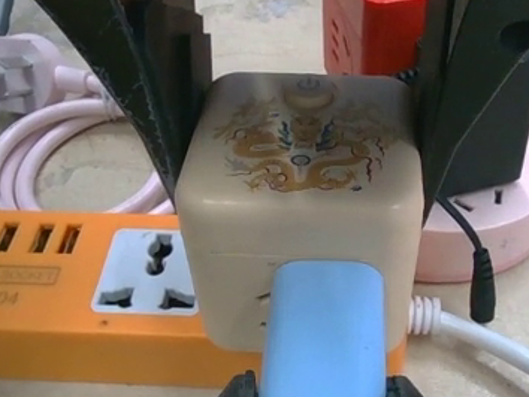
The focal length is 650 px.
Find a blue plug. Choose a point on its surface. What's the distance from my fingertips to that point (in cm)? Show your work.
Where the fingertips would meet: at (325, 373), depth: about 14.8 cm
Blue plug: at (322, 385), depth: about 12.5 cm
Forward = object depth - fingertip depth = 12.5 - 14.8 = -2.3 cm
Right of the fingertips: about 0.0 cm
Down from the fingertips: about -0.2 cm
Distance = sqrt(forward^2 + right^2 + down^2) = sqrt((-2.3)^2 + 0.0^2 + (-0.2)^2) = 2.3 cm
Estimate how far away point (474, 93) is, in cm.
13.8
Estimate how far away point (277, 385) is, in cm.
12.6
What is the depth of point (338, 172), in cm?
14.1
